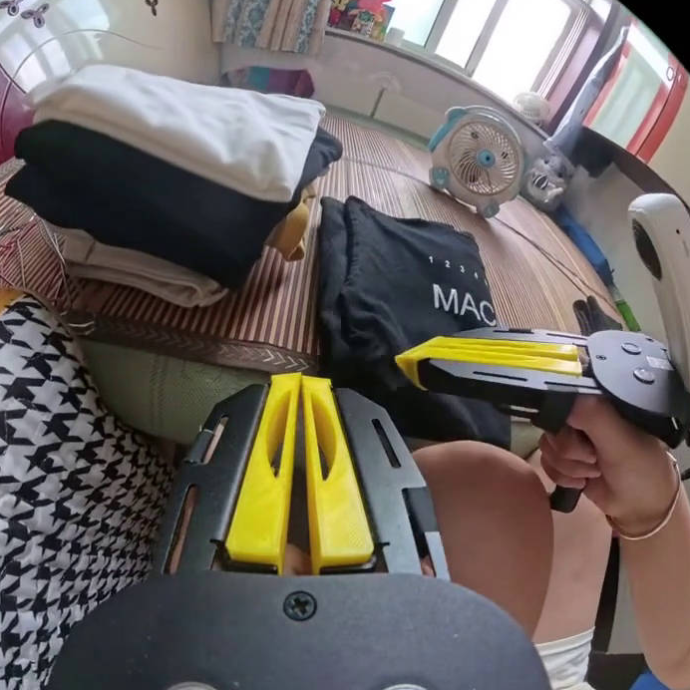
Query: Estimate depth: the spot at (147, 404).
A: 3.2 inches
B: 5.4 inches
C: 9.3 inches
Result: C
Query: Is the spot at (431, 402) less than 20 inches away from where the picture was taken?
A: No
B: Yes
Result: B
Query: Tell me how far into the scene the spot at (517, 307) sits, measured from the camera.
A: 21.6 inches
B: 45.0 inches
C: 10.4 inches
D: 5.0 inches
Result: A
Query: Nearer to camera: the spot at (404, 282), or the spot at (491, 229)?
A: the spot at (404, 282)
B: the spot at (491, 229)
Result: A
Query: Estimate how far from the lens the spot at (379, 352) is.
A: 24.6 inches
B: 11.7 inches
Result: B
